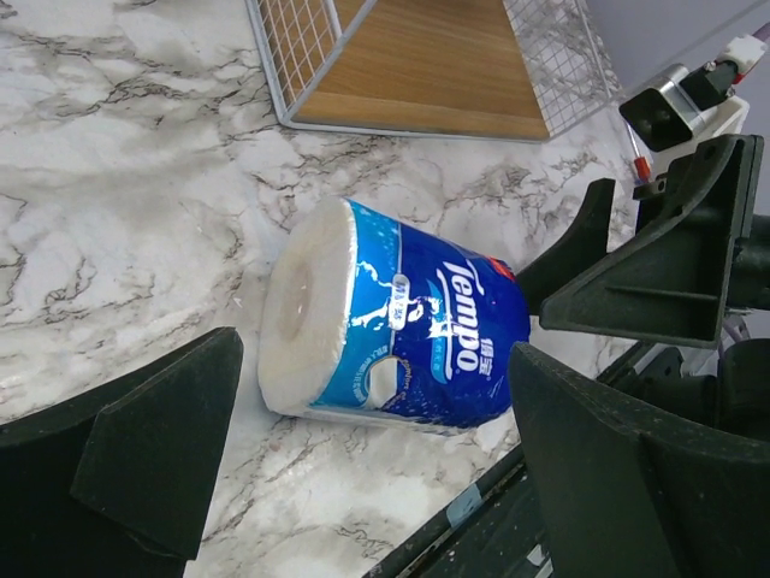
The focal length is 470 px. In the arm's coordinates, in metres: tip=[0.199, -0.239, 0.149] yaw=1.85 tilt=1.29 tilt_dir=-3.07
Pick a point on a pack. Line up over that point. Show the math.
Pack: pixel (397, 319)
Going straight down, the gripper lands at: (235, 400)
Error right in the image ≈ 0.034 m
Error up in the image ≈ 0.025 m
Image right, in the arm's axes = (cos(yaw), sin(yaw)) = (cos(1.85), sin(1.85)) = (-0.276, 0.961)
Image up, in the arm's axes = (-sin(yaw), cos(yaw)) = (-0.961, -0.276)
Move = error right × image right + error up × image up = 0.034 × (-0.276, 0.961) + 0.025 × (-0.961, -0.276) = (-0.033, 0.026) m
Goal = tip + move = (0.199, -0.239) + (-0.033, 0.026) = (0.166, -0.213) m
Distance to move = √((-0.033)² + 0.026²) = 0.042 m
Already lined up (within 0.02 m)? 0.042 ≥ 0.02, so no
